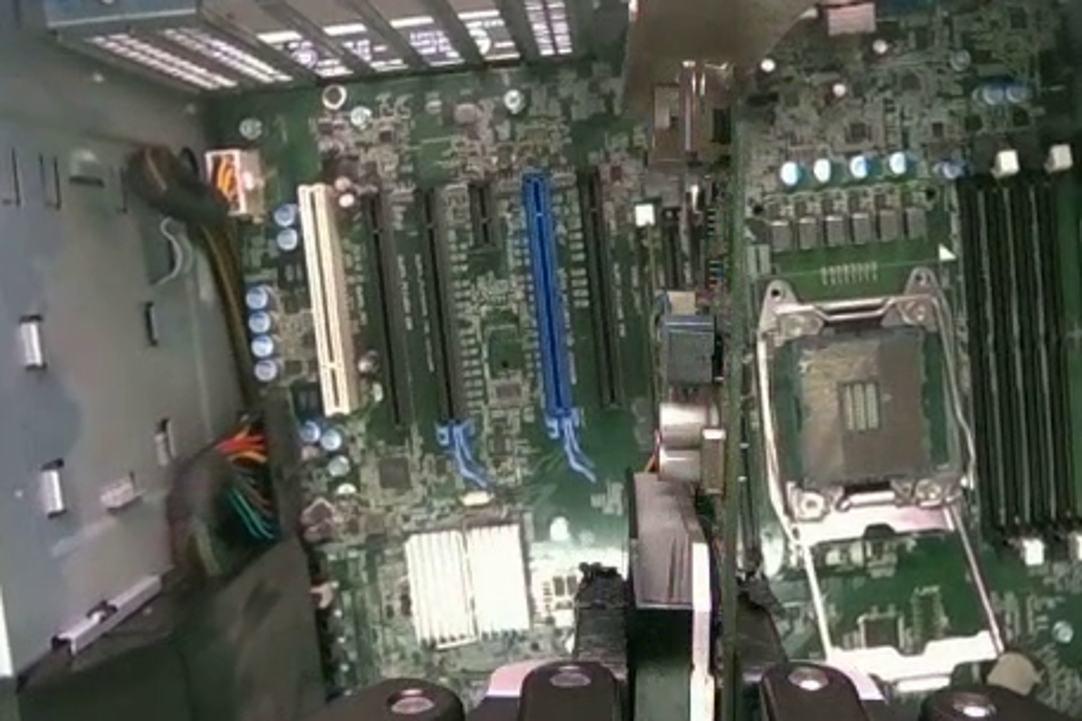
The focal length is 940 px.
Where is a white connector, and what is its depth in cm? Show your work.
Location: (314, 200)
Endpoints: (317, 186), (343, 414)
Apparent size = √((343 - 317)² + (414 - 186)²) = 229 px
True size ≈ 8.4 cm
Depth = focal length · true size / apparent size = 940 · 8.4 / 229 = 34.5 cm
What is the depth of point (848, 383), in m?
0.36
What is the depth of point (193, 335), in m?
0.33
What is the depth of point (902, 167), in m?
0.35
